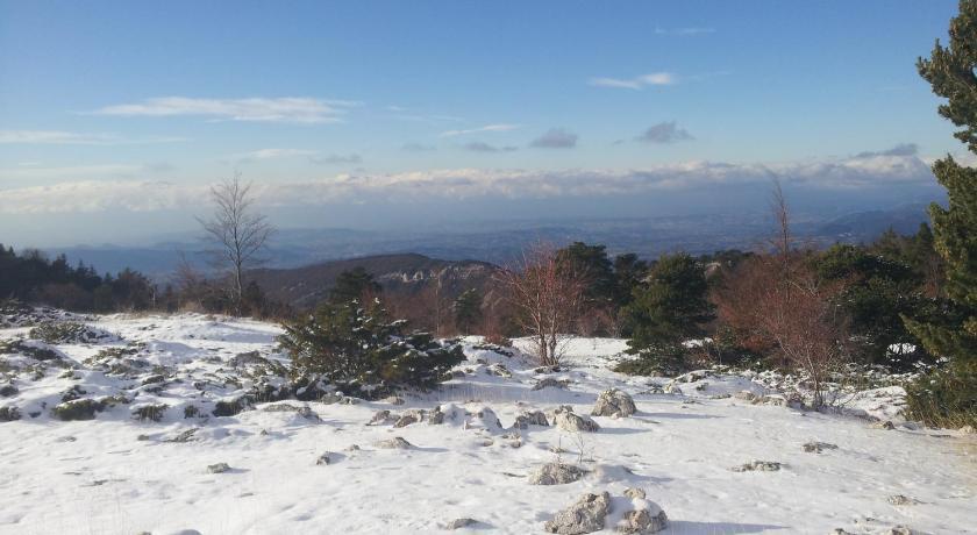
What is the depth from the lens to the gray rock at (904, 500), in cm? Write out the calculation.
Edge pixels: (887, 500), (918, 500)
Real span parallel to the image plane ≈ 30.5 cm
Span in pixels = 918 − 887 = 31 px
Focal length ≈ 610 px
Distance from the camera = focal length × real span ÷ span in pixels = 610 × 30.5 ÷ 31 = 600.2 cm
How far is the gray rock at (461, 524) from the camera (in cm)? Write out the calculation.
Edge pixels: (445, 526), (478, 521)
Real span parallel to the image plane ≈ 27.9 cm
Span in pixels = √((478 − 445)² + (526 − 521)²) = 33 px
Distance from the camera = focal length × real span ÷ span in pixels = 610 × 27.9 ÷ 33 = 515.7 cm
